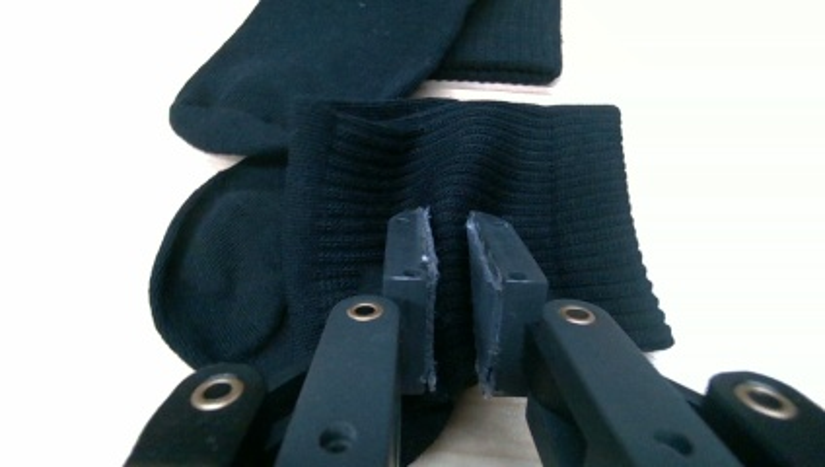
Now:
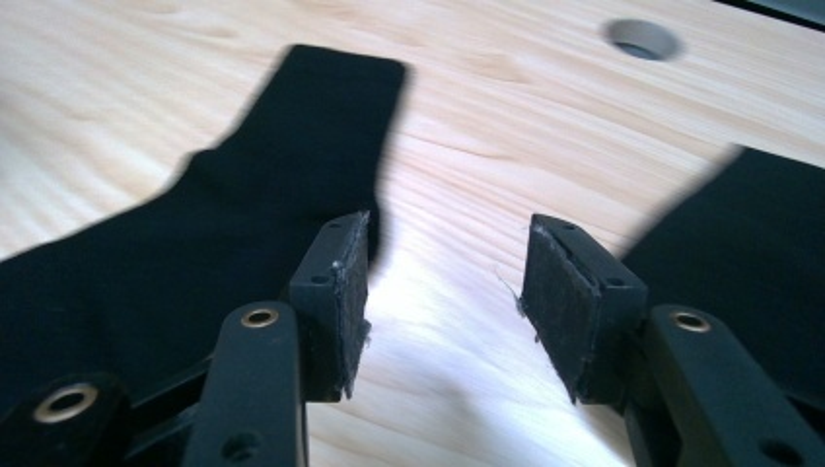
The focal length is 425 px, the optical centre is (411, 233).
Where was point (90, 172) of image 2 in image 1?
out of view
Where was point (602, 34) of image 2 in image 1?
out of view
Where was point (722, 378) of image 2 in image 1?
on the gripper
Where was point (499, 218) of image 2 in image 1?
[134, 52]
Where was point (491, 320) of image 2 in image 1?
[118, 144]
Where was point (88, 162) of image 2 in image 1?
out of view
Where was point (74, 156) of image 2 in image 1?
out of view
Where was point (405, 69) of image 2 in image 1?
out of view
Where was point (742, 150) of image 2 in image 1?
out of view
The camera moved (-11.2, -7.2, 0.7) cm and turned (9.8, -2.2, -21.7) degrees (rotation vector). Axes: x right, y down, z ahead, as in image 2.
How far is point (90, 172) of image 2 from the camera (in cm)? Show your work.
In image 1: out of view, so can't triangulate
Depth ≈ 18.4 cm
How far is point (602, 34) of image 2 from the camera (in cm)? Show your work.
In image 1: out of view, so can't triangulate
Depth ≈ 27.1 cm
